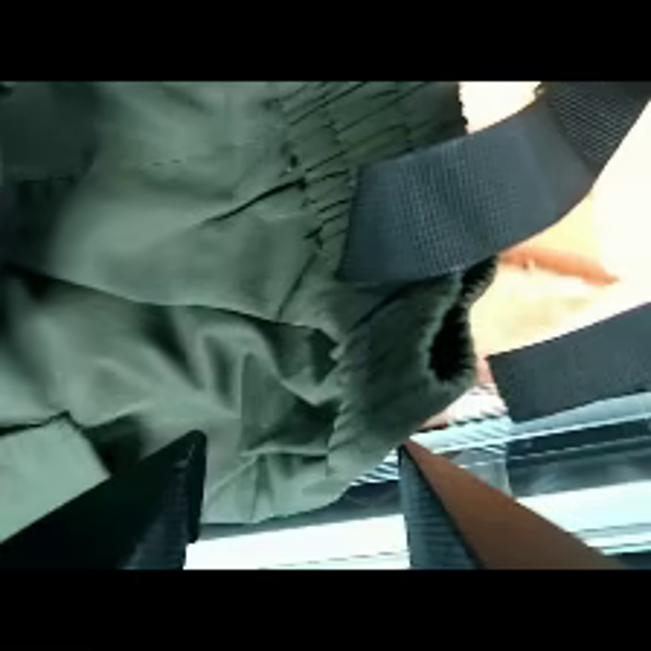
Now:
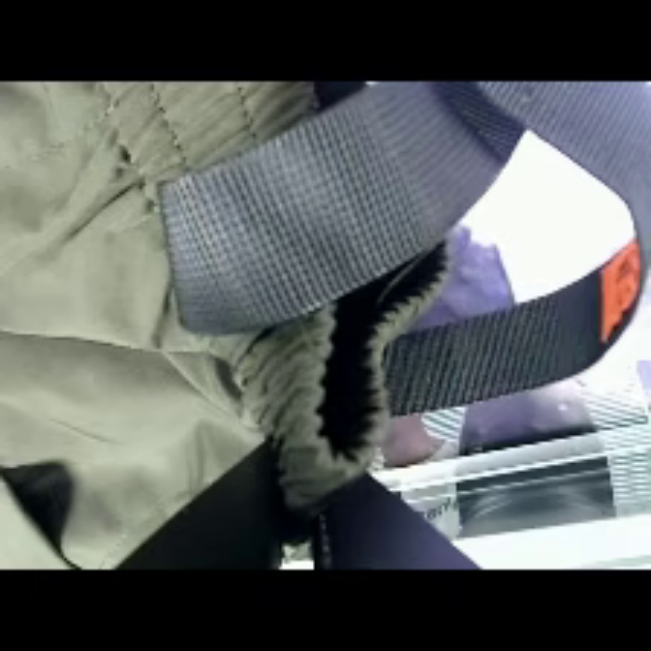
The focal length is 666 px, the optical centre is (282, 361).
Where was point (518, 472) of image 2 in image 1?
[624, 424]
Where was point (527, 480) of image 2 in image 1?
[632, 434]
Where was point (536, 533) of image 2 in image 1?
[633, 490]
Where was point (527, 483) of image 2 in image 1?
[631, 437]
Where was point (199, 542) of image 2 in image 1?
on the gripper
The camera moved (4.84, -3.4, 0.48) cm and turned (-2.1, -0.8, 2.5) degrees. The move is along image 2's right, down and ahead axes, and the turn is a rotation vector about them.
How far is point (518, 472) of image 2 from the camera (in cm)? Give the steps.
In image 1: (624, 424)
Lens distortion: small
With the camera's turn undone = (624, 424) rotated by (2.1, 0.8, -2.5) degrees = (637, 385)
Disparity in x = 637 - 518 = 119 px
Pixels from centre = 637 - 282 = 355 px
Depth = (focal length * move right - pixels from centre * move ahead) / disparity = (666 * 4.84 - 355 * 0.48) / 119 = (3223.44 - 170.4) / 119 = 3053.04 / 119 = 25.7 cm
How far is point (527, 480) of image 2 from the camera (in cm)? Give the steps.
In image 1: (632, 434)
Lens distortion: small
With the camera's turn undone = (632, 434) rotated by (2.1, 0.8, -2.5) degrees = (645, 394)
Disparity in x = 645 - 527 = 118 px
Pixels from centre = 645 - 282 = 363 px
Depth = (focal length * move right - pixels from centre * move ahead) / disparity = (666 * 4.84 - 363 * 0.48) / 118 = (3223.44 - 174.24) / 118 = 3049.2 / 118 = 25.8 cm
